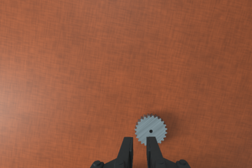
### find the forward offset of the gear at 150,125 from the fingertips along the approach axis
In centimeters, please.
8.5 cm.

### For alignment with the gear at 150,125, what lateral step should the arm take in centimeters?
1.7 cm right.

